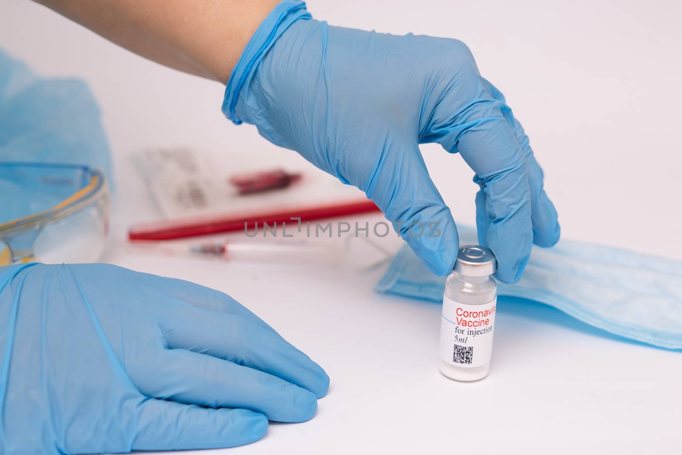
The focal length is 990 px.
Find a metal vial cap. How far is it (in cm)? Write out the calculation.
Position in the image: (475, 261)
Edge pixels: (455, 261), (496, 263)
Size in the image = √((496 − 455)² + (263 − 261)²) = 41 px
True size ≈ 1.2 cm
Distance = focal length × true size / size in the image = 990 × 1.2 / 41 = 29.0 cm
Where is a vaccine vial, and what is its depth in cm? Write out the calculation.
Position in the image: (469, 316)
Edge pixels: (462, 380), (475, 245)
Size in the image = √((475 − 462)² + (380 − 245)²) = 136 px
True size ≈ 4.0 cm
Distance = focal length × true size / size in the image = 990 × 4.0 / 136 = 29.1 cm
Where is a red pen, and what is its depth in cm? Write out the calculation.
Position in the image: (245, 219)
Edge pixels: (128, 234), (376, 205)
Size in the image = √((376 − 128)² + (234 − 205)²) = 250 px
True size ≈ 9.8 cm
Distance = focal length × true size / size in the image = 990 × 9.8 / 250 = 38.8 cm
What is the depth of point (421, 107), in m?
0.304
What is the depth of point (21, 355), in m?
0.268
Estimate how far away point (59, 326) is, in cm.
27.2
